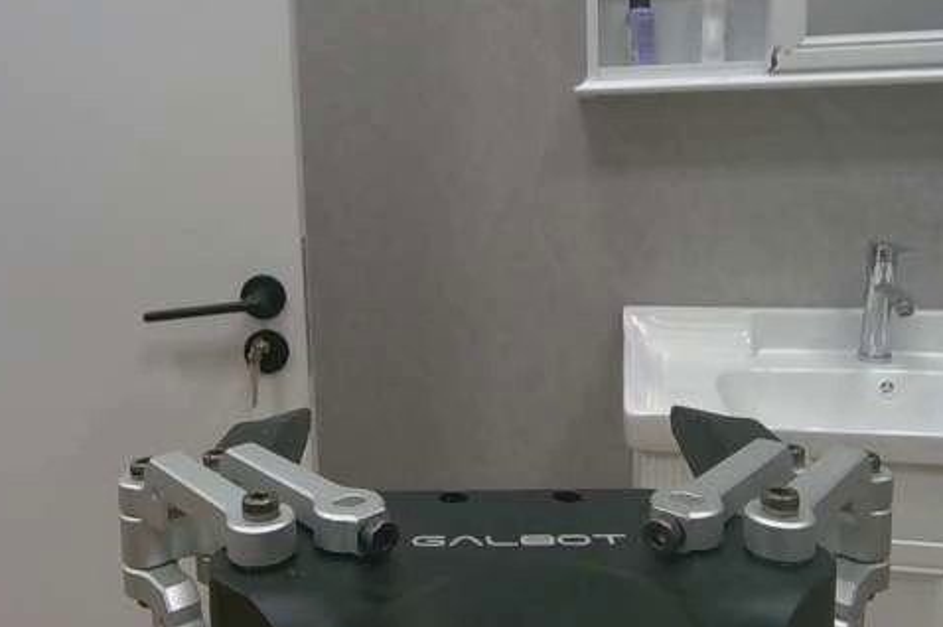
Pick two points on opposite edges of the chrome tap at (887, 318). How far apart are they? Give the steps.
Actual span ~ 18.7 cm
Edges: (883, 362), (894, 244)
Apparent span = sqrt((894 - 883)**2 + (362 - 244)**2) = 119 px
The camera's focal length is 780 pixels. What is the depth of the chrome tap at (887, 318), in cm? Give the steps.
Depth = focal length * actual span / apparent span = 780 * 18.7 / 119 = 122.6 cm
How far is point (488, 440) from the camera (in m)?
1.421
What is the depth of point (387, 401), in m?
1.447
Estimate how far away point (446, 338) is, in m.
1.407
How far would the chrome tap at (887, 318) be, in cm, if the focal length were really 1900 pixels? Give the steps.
Depth = focal length * actual span / apparent span = 1900 * 18.7 / 119 = 298.6 cm
